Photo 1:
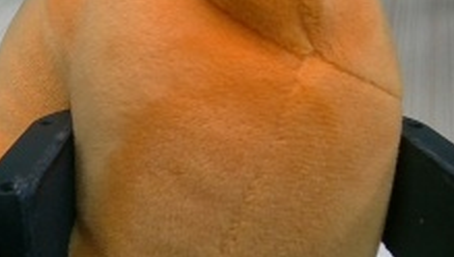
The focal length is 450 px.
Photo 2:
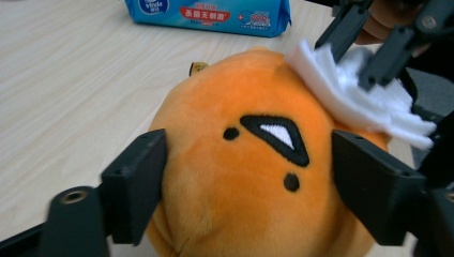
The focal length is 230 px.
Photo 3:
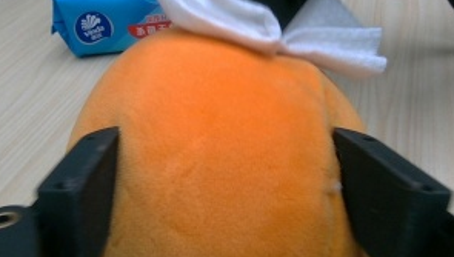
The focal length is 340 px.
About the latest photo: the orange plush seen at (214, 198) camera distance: 3 inches
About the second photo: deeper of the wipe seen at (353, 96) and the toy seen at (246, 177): the wipe
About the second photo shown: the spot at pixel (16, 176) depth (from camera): 6 inches
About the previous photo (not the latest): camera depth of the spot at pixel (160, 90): 9 inches
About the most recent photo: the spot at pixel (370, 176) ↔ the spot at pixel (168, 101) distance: 2 inches
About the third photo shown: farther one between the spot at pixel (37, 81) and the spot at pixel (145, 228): the spot at pixel (37, 81)
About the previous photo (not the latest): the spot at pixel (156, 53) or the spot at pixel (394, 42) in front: the spot at pixel (394, 42)
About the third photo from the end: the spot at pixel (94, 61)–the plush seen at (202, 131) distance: 1 inch
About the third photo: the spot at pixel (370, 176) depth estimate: 3 inches
